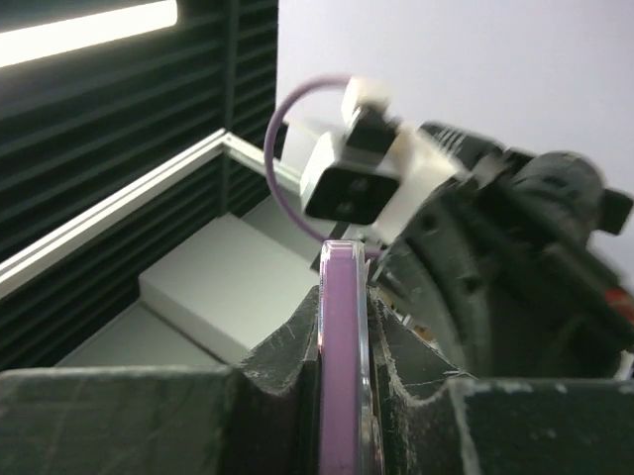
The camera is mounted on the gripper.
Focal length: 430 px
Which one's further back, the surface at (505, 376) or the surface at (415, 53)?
The surface at (415, 53).
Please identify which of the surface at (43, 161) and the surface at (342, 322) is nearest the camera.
The surface at (342, 322).
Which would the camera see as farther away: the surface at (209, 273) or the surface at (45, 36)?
The surface at (209, 273).
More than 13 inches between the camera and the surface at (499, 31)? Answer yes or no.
Yes.
